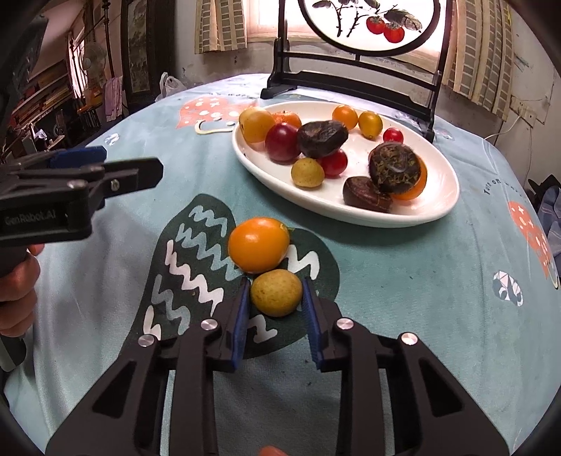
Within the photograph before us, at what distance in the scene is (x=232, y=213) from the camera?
0.559 ft

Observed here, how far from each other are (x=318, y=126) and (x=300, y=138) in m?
0.019

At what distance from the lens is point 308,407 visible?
84mm

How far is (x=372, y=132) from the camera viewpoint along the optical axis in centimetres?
25.4

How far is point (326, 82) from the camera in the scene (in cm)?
37.4

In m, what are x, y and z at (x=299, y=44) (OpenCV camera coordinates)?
(0.107, -0.917, 0.771)

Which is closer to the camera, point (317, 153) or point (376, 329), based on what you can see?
point (376, 329)

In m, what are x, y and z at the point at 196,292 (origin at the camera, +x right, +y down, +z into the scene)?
(-0.053, 0.041, 0.129)

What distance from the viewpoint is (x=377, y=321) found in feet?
0.374

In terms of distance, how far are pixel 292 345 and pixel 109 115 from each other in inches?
85.30

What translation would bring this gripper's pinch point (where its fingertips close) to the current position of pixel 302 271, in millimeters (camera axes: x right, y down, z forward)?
(15, -9, 9)

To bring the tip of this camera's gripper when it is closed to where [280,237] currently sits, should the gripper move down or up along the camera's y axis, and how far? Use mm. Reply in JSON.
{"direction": "up", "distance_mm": 32}

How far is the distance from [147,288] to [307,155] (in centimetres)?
16.5

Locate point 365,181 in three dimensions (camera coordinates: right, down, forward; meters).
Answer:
(0.067, -0.037, 0.153)

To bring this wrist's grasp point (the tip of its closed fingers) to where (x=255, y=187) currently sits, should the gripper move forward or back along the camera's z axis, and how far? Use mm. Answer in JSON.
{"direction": "forward", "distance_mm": 60}

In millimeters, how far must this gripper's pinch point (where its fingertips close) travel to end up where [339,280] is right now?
39

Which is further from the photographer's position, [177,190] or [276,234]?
[177,190]

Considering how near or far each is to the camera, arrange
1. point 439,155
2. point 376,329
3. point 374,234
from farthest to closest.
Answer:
point 439,155, point 374,234, point 376,329

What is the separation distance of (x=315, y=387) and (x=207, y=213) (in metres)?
0.147

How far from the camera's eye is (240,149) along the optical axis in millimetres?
183

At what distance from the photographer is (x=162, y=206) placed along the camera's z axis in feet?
0.591

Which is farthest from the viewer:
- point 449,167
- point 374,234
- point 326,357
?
point 449,167

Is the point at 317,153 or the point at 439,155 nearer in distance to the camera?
the point at 317,153

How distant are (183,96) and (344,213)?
0.474 meters

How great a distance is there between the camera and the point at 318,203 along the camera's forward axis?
5.17 inches

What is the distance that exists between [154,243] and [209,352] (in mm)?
120

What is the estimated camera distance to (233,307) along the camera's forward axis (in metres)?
0.093
